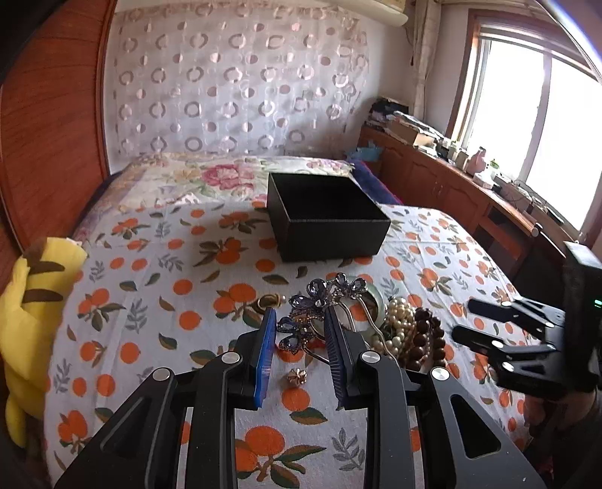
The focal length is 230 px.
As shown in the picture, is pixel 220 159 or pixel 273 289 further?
pixel 220 159

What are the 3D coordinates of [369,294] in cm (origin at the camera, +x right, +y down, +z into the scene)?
(7.2, 4.0, 23.2)

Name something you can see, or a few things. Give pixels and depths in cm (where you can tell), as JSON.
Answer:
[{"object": "yellow plush toy", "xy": [34, 312]}, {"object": "open black box", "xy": [331, 241], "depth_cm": 25.4}, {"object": "purple jewelled hair comb", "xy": [316, 301], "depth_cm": 13.0}, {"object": "gold ring", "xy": [269, 301]}, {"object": "small gold flower stud", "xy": [296, 376], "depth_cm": 16.2}, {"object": "low cabinet", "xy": [452, 188], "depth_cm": 122.5}]

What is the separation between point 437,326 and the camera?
20.6cm

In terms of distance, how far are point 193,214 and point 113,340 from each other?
21.0 centimetres

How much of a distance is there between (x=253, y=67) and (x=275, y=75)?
0.199 m

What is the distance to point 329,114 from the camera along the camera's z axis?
1.852 meters

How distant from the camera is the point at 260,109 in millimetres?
1698

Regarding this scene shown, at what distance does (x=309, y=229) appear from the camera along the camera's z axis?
0.235 m

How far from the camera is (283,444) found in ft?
0.401

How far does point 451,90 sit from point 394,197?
1.395 metres

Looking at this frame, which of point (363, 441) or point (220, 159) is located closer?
point (363, 441)

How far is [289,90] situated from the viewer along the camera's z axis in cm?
163.1

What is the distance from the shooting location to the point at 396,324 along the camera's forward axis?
0.639ft

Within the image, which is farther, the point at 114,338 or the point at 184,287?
the point at 184,287

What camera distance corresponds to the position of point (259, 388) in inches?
2.67

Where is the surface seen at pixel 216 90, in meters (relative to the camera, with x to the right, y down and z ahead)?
(-0.692, -1.368, 1.460)

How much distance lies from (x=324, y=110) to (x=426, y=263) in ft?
6.661
